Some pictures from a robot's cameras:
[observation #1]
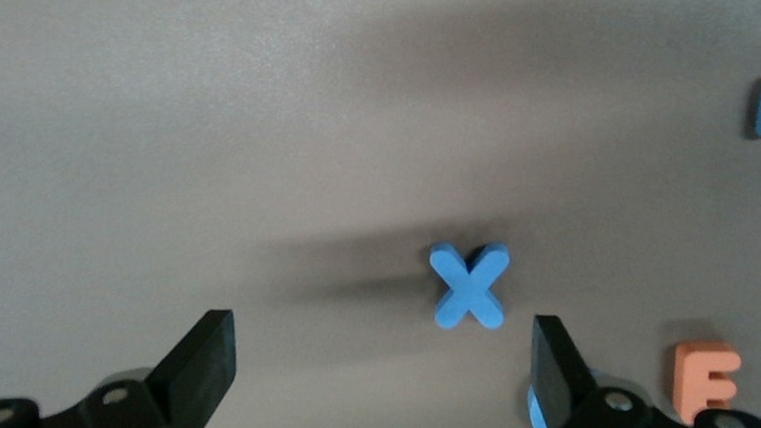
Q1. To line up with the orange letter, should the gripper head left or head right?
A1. right

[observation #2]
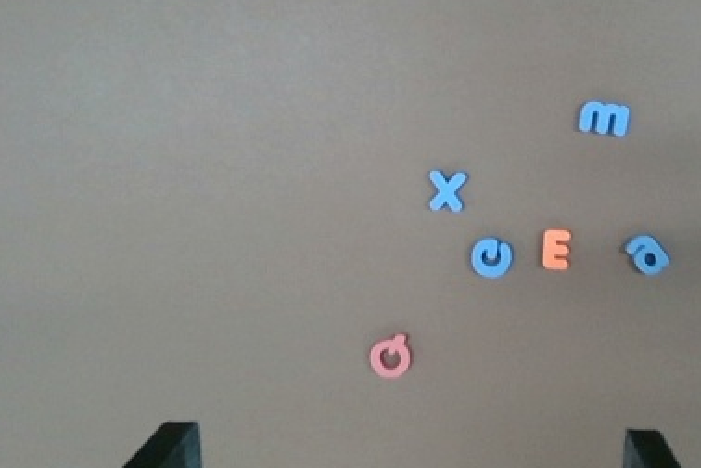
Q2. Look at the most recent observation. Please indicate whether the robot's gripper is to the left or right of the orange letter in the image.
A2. left

